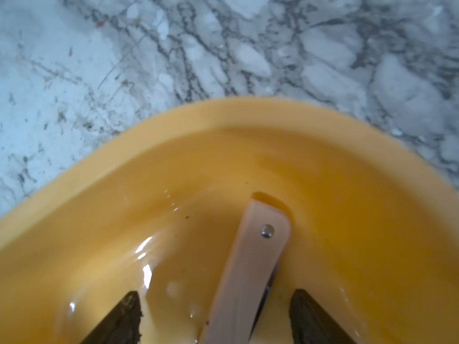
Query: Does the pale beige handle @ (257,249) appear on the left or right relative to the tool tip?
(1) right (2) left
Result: (1) right
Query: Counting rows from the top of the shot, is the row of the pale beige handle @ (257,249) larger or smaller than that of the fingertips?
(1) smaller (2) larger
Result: (1) smaller
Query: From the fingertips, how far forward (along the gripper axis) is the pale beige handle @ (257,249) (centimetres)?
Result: 1.4 cm
